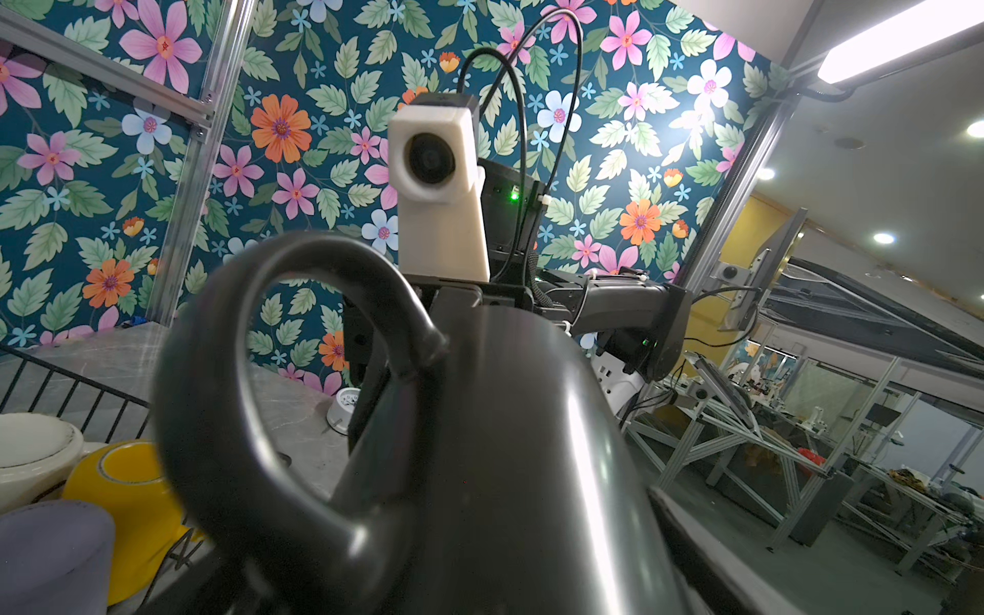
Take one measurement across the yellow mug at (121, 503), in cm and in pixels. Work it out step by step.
True size ≈ 11.7 cm
Edge pixels: (98, 450), (154, 578)
Size in pixels = sqrt((154 - 98)^2 + (578 - 450)^2) = 140 px
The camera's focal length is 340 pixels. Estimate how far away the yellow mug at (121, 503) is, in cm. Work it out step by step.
Distance = focal length * true size / size in pixels = 340 * 11.7 / 140 = 28.4 cm
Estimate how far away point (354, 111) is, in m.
0.68
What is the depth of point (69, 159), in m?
0.49
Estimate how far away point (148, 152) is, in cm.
59.2
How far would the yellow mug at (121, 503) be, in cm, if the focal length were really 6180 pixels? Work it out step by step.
Distance = focal length * true size / size in pixels = 6180 * 11.7 / 140 = 516.5 cm
